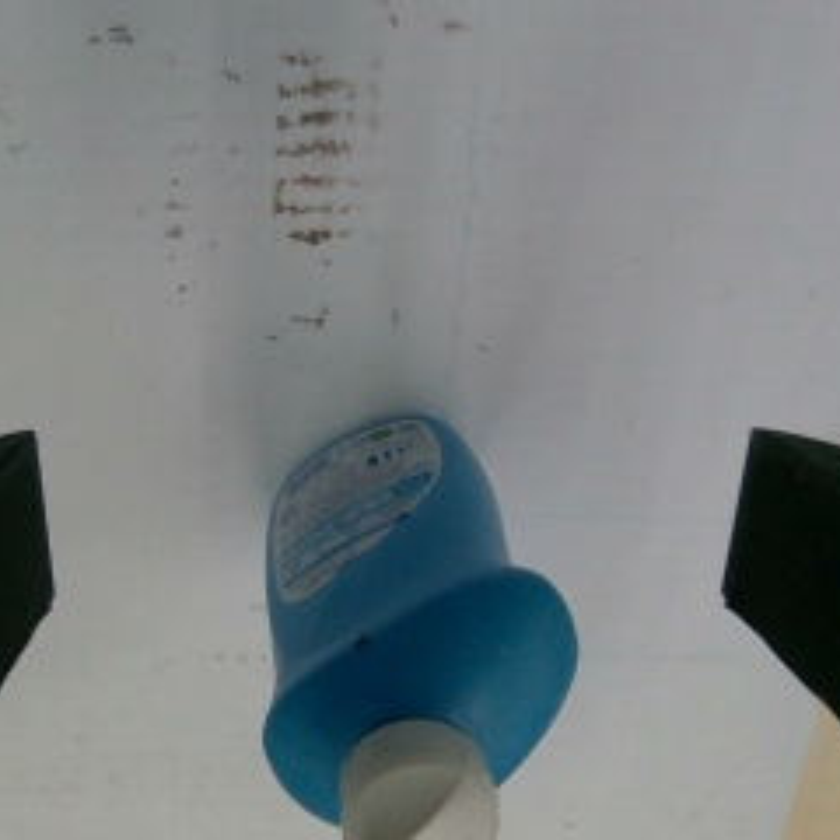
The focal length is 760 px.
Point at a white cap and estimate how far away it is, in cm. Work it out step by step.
Pixel: (418, 792)
Endpoints: (344, 780), (491, 780)
Size in the image = 491 − 344 = 147 px
Real size ≈ 3.0 cm
Distance = focal length × real size / size in the image = 760 × 3.0 / 147 = 15.5 cm
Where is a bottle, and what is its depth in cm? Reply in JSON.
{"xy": [425, 635], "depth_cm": 17.6}
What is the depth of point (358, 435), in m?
0.318
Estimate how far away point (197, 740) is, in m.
0.373
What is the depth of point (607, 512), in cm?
34.3
